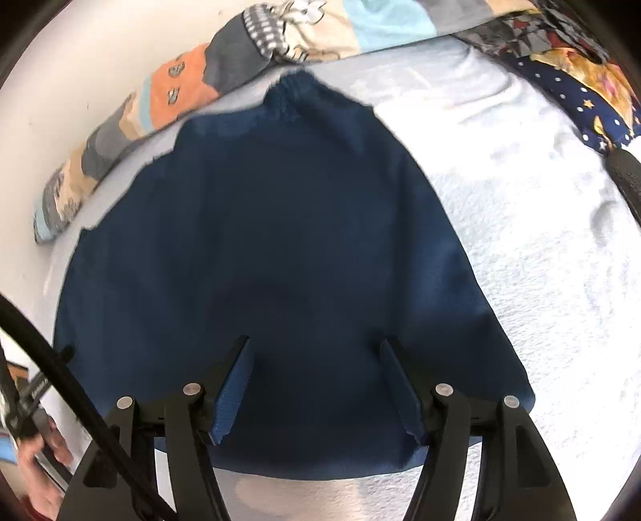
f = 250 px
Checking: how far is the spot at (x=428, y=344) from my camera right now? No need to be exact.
Somewhere near 11 cm.
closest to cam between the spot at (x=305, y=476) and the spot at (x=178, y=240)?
the spot at (x=305, y=476)
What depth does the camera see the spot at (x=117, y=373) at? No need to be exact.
Depth: 14 cm.
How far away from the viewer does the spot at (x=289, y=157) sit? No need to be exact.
Approximately 17 cm.
